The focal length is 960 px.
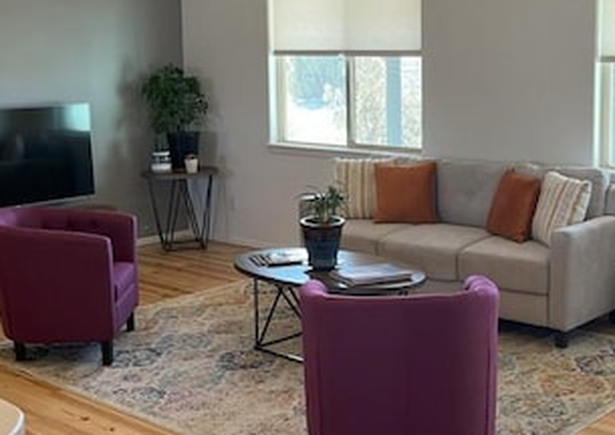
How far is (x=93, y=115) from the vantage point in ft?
25.5

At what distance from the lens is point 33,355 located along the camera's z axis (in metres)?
5.36

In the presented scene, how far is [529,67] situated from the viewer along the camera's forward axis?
5.97 metres

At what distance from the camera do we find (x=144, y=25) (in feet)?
26.4

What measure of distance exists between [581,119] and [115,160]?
3.92m

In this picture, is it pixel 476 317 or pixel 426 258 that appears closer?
pixel 476 317

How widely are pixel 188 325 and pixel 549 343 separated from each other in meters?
2.12

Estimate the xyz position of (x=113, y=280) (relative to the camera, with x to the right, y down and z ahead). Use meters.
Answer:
(-1.00, 0.33, 5.14)

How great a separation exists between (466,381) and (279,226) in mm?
4444

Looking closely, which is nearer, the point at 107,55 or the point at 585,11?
the point at 585,11

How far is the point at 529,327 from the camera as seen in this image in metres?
5.56

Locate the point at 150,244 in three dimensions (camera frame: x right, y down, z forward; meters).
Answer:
(-1.31, 0.22, 8.23)

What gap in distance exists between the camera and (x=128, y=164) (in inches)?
317

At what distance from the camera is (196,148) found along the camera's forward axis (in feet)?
26.7

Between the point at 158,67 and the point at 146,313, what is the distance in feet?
9.17

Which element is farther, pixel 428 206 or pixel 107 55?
pixel 107 55

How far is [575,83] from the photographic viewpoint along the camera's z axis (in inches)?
226

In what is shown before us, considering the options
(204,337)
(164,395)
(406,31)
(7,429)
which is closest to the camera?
(7,429)

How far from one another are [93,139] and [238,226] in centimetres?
137

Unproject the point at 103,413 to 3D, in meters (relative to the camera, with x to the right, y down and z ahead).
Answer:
(-0.92, 0.89, 4.50)

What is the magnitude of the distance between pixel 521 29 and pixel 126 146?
3556mm

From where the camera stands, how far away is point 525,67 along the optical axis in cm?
599

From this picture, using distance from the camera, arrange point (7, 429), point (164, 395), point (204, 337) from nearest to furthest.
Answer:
point (7, 429) < point (164, 395) < point (204, 337)
